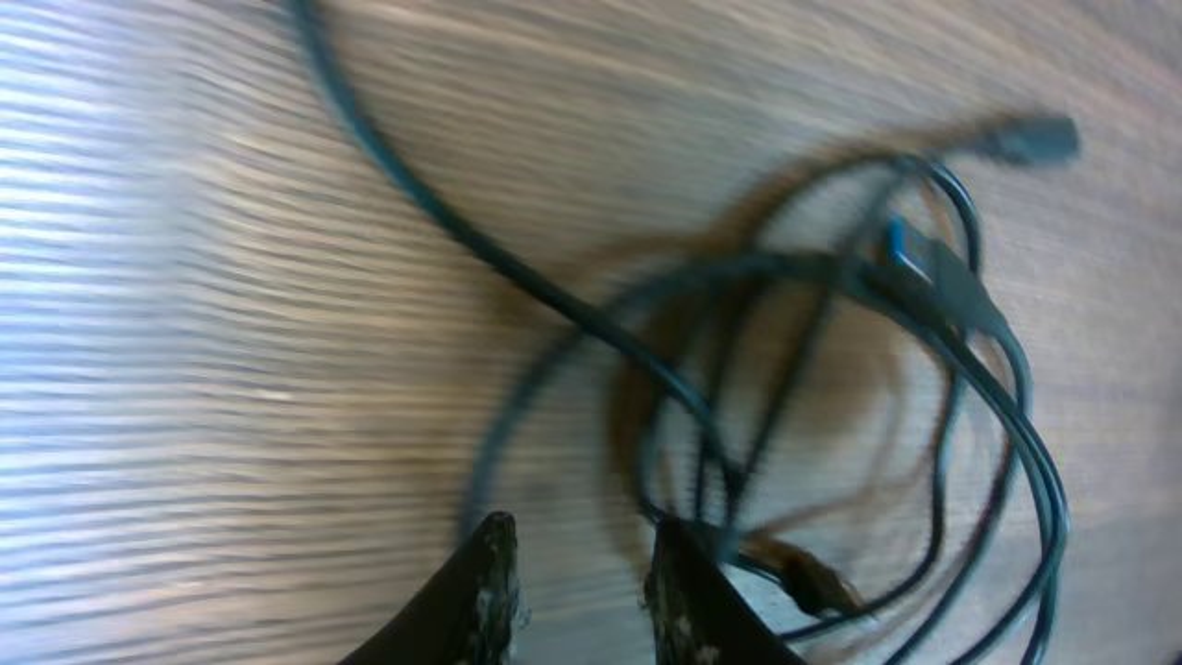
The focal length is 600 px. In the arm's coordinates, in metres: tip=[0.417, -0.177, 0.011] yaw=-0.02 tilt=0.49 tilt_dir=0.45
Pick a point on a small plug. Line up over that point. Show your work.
Small plug: pixel (1031, 141)
Going straight down, the gripper lands at: (536, 483)
Error right in the picture: about 0.134 m
Error up in the picture: about 0.069 m
Picture right, in the arm's axes = (cos(yaw), sin(yaw)) = (cos(-0.02), sin(-0.02)) = (1.000, -0.020)
Picture up, in the arm's axes = (-sin(yaw), cos(yaw)) = (0.020, 1.000)
Move = error right * picture right + error up * picture up = 0.134 * (1.000, -0.020) + 0.069 * (0.020, 1.000) = (0.135, 0.066) m
New position = tip + move = (0.417, -0.177) + (0.135, 0.066) = (0.552, -0.111) m
Length of the move = sqrt(0.135^2 + 0.066^2) = 0.150 m
Lined up before the move (within 0.02 m)? 0.150 >= 0.02, so no
